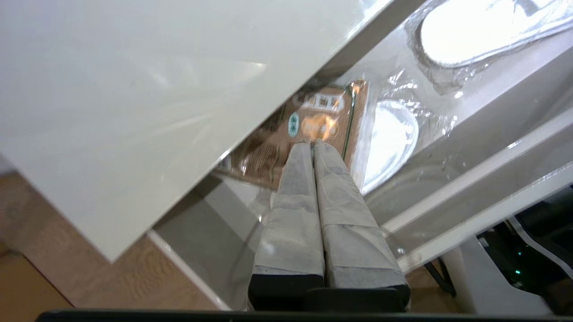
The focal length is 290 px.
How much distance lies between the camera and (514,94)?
43.9 centimetres

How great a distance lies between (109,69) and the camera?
343 mm

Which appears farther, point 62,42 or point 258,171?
point 258,171

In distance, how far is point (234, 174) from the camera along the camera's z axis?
531 mm

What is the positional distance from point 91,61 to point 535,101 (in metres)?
0.581

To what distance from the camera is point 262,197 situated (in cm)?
56.4

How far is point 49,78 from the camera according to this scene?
360 millimetres

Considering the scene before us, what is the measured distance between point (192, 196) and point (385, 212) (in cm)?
35.9

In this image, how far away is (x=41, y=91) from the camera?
1.186ft

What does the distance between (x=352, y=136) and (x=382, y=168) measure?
0.277ft

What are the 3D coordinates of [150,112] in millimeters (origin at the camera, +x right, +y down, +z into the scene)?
(-161, -63, 342)

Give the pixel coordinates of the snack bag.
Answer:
(309, 128)

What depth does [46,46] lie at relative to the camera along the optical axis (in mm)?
358

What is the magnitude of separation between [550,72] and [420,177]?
9.03 inches

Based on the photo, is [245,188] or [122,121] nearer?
[122,121]

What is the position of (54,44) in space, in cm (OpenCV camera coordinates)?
(-28.8, -14.9, 35.7)

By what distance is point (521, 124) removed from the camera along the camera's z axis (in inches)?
15.40
